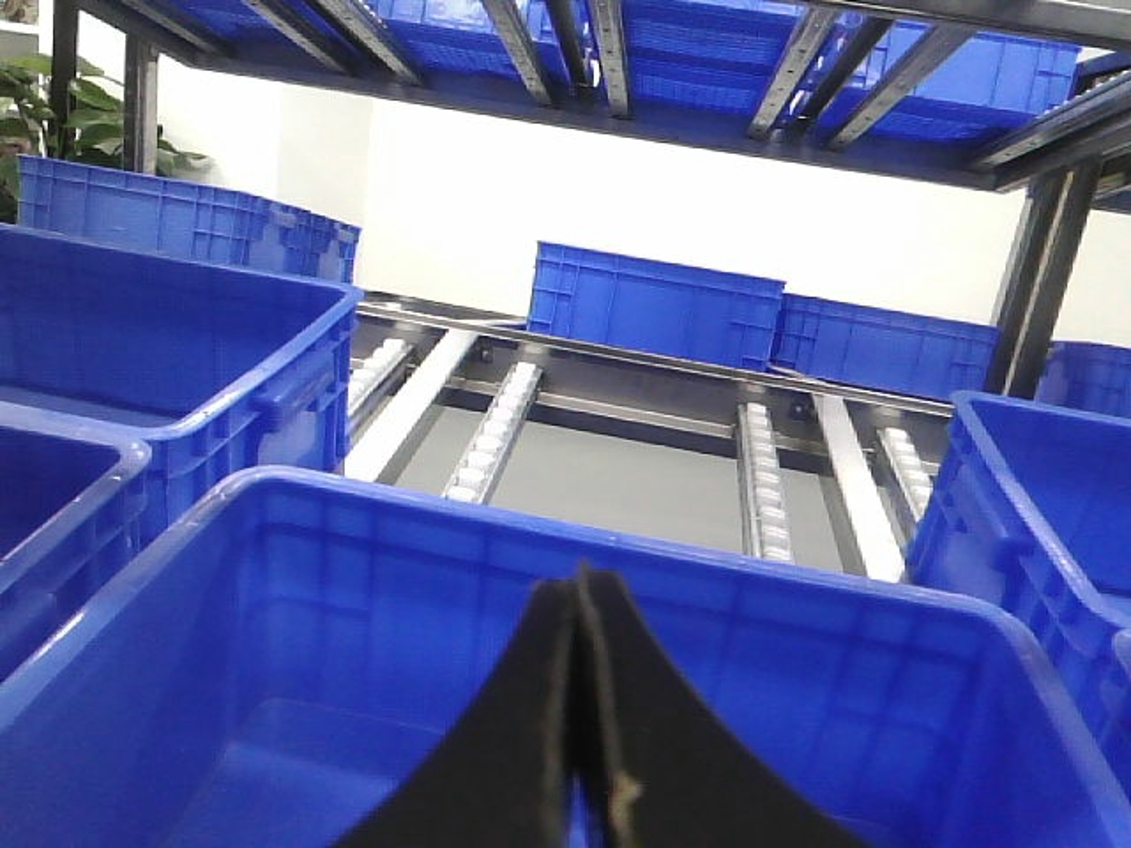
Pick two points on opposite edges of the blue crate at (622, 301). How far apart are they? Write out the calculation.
Physical size ≈ 42.4 cm
Opposite edges: (534, 286), (773, 326)
Size in the image = sqrt((773 - 534)^2 + (326 - 286)^2) = 242 px
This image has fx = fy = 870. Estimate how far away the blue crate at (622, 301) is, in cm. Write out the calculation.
Distance = focal length * physical size / size in the image = 870 * 42.4 / 242 = 152.4 cm
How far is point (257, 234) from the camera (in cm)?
163.0
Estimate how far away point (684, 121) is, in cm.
207.0
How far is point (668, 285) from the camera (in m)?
1.53
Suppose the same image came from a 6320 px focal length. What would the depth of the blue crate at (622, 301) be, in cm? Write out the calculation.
Distance = focal length * physical size / size in the image = 6320 * 42.4 / 242 = 1107.3 cm
